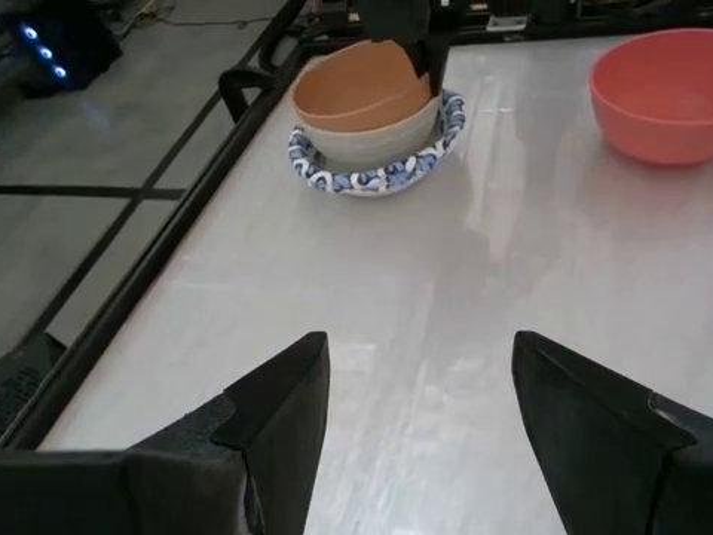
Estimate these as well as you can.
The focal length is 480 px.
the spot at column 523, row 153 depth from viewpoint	547 mm
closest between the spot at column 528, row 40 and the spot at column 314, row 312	The spot at column 314, row 312
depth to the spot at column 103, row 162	2568 mm
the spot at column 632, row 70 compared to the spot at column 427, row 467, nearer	The spot at column 427, row 467
